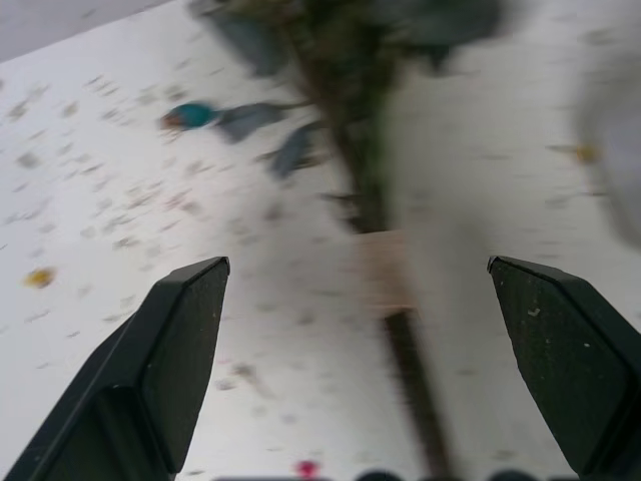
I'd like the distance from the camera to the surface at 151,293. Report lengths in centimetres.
7.5 cm.
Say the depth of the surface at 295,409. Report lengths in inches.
5.2 in.
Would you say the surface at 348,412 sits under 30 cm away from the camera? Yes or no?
Yes.
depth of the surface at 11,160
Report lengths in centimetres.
16.3 cm.
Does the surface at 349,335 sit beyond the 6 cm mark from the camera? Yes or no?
Yes.
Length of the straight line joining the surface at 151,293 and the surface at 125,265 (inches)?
3.3 in.
